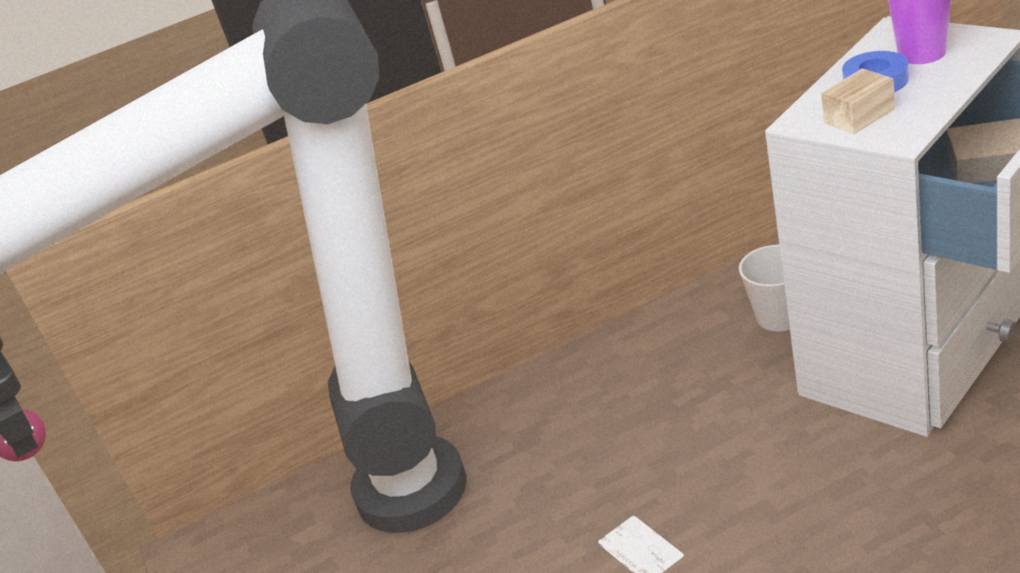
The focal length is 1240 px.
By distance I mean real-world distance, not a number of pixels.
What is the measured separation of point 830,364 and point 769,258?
0.751 ft

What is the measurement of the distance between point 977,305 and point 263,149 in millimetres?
929

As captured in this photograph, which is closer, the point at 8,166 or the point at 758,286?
the point at 758,286

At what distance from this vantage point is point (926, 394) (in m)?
1.369

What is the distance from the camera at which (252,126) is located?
118.5 centimetres

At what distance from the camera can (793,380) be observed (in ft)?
5.012

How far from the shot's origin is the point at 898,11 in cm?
131.0

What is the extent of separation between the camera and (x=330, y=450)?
1.945 m

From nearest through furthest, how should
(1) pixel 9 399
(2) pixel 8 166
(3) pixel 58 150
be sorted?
(3) pixel 58 150 → (1) pixel 9 399 → (2) pixel 8 166

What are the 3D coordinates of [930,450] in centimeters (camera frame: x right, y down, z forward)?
(46.9, 18.3, 138.5)

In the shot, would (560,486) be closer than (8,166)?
Yes

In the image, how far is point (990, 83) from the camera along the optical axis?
4.537 ft

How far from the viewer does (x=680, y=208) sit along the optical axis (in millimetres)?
2020

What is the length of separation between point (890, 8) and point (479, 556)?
752 millimetres

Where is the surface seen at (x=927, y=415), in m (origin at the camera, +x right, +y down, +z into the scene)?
(0.467, 0.145, 1.388)

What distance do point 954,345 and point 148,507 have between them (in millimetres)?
1167

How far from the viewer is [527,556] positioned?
1394 millimetres
